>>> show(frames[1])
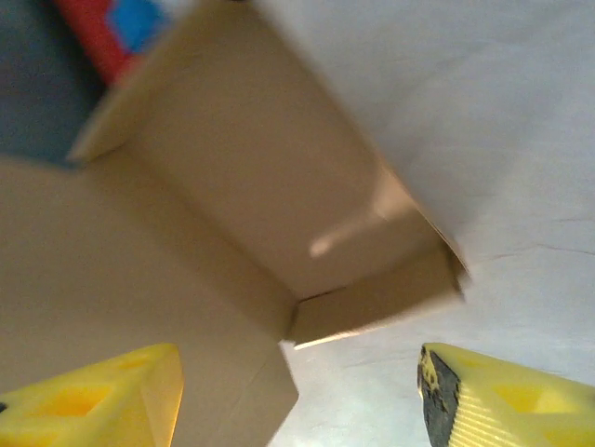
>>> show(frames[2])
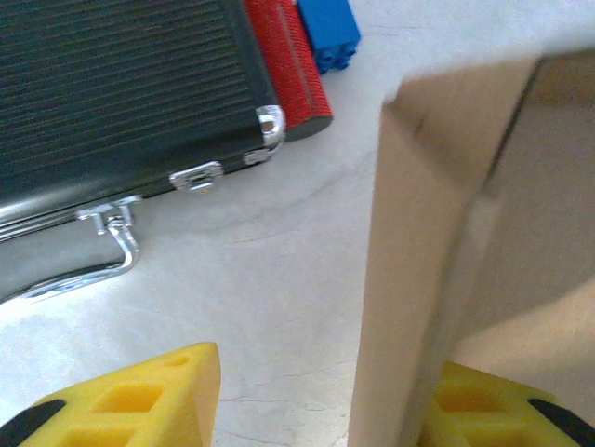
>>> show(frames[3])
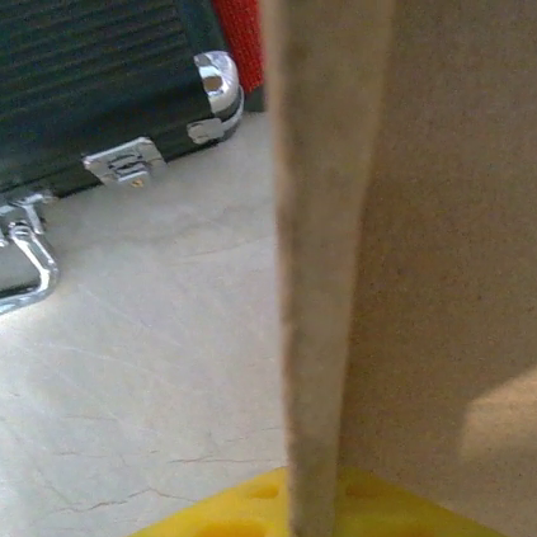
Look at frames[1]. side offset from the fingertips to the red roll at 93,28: 179 mm left
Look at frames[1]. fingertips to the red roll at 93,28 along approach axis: 293 mm
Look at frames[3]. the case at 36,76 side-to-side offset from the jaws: 93 mm left
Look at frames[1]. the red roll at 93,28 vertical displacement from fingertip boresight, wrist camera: 87 mm up
